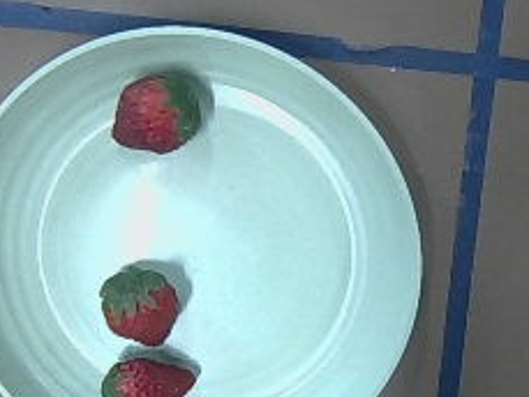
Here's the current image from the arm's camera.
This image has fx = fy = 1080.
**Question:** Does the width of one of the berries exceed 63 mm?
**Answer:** no

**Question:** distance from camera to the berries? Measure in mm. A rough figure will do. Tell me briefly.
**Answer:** 458 mm or so.

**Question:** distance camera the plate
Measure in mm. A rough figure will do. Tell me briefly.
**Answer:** 476 mm.

